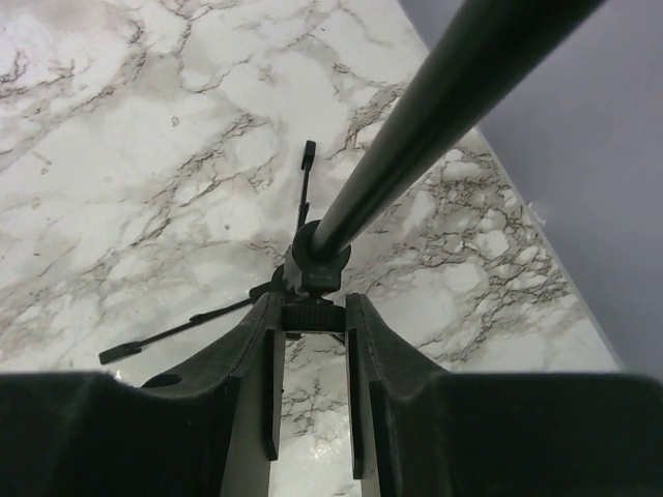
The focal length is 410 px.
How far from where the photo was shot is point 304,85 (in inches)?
12.55

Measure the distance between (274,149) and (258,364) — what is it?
238 mm

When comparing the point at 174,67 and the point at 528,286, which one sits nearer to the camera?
the point at 174,67

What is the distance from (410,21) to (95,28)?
0.254 metres

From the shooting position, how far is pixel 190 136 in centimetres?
28.9

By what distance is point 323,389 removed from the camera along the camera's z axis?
28.1 centimetres

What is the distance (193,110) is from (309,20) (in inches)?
4.95

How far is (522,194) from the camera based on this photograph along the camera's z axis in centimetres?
36.8

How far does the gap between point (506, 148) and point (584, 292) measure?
0.498ft

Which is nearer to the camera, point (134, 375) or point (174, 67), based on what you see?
point (134, 375)

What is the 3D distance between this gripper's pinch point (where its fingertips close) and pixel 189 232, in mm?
161

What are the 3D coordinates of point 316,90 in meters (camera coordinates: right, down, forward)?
(-0.014, -0.127, 0.321)

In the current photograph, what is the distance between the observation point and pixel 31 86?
0.268m

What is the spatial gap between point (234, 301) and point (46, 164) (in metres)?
0.151

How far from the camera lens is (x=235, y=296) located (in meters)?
0.277

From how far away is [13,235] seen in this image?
249 millimetres

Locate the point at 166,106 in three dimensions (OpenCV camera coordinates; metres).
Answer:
(-0.120, -0.103, 0.288)

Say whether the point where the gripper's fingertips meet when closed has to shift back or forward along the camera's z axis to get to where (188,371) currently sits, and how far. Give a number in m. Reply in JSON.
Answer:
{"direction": "back", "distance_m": 0.070}

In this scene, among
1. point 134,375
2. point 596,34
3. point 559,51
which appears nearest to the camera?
point 134,375

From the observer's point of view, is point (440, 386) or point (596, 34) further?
point (596, 34)

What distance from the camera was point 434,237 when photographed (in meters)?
0.324

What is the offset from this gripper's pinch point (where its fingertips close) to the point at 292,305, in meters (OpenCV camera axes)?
(-0.008, -0.001, -0.008)

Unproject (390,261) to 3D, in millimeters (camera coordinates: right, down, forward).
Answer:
(42, 8, 311)

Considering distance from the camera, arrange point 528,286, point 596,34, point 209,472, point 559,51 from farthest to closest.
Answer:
point 528,286 → point 559,51 → point 596,34 → point 209,472

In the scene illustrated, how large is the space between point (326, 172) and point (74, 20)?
0.678ft

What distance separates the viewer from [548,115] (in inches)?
13.02

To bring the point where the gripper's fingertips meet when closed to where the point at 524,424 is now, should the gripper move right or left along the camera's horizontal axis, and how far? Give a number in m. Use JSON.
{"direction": "right", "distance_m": 0.021}
